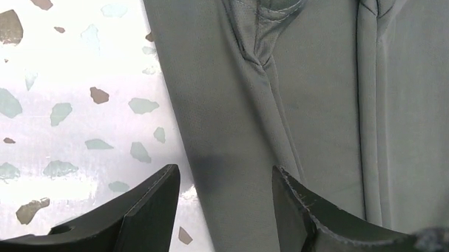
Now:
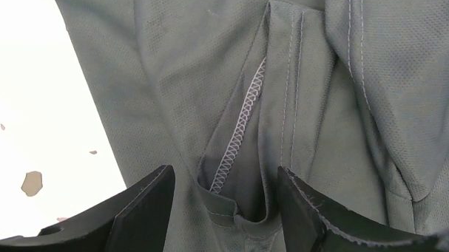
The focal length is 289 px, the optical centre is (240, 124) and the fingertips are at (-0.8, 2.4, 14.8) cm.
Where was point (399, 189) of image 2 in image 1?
[371, 3]
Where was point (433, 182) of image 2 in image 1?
out of view
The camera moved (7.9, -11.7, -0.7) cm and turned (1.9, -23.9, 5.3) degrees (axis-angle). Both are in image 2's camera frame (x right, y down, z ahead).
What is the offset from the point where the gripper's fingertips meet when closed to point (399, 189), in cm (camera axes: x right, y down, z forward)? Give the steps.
In image 1: (371, 3)
Lens distortion: small
Corrected for the turn = (371, 3) rotated by (-1.9, 23.9, -5.3) degrees = (541, -48)
Shift in y = -48 - 189 = -237 px
Pixels from centre = -48 - 124 = -172 px
Depth = (focal length * move down - pixels from centre * move ahead) / shift = (289 * (-11.7) - (-172) * (-0.7)) / (-237) = (-3381.3 - 120.4) / (-237) = -3501.7 / (-237) = 14.8 cm
Right of the camera = (x - centre x) * depth / focal length = (399 - 240) * 14.8 / 289 = 8.1 cm
Down from the camera = (y - centre y) * depth / focal length = (189 - 124) * 14.8 / 289 = 3.3 cm
Offset = (right, down, depth) - fingertips = (8.1, 3.3, 14.8) - (-0.8, 2.4, 14.8) = (8.9, 0.9, 0.0) cm
Would the fingertips close on that exact spot? no
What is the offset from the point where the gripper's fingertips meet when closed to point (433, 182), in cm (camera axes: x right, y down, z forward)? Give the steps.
In image 1: out of view, so can't triangulate
Depth: about 15.3 cm
Right of the camera = (x - centre x) * depth / focal length = (433 - 240) * 15.3 / 289 = 10.2 cm
Down from the camera = (y - centre y) * depth / focal length = (182 - 124) * 15.3 / 289 = 3.1 cm
Offset = (right, down, depth) - fingertips = (10.2, 3.1, 15.3) - (-0.8, 2.4, 14.8) = (11.0, 0.7, 0.5) cm
Would the fingertips close on that exact spot? no
